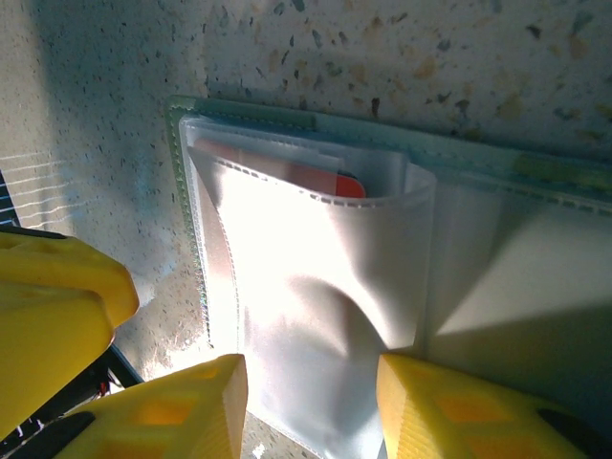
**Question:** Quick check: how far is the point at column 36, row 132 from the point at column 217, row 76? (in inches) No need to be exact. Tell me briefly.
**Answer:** It's about 10 in.

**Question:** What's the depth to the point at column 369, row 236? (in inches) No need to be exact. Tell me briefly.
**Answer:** Around 3 in.

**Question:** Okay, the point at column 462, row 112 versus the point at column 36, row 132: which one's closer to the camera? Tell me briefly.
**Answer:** Should be the point at column 462, row 112.

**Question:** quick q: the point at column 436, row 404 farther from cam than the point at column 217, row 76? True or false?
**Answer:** False

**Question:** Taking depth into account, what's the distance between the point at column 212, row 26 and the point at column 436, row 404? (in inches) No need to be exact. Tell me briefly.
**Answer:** 4 in

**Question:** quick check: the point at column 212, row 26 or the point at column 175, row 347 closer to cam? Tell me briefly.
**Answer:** The point at column 212, row 26 is closer to the camera.

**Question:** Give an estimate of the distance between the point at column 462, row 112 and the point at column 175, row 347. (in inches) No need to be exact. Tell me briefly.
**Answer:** Looks like 8 in.

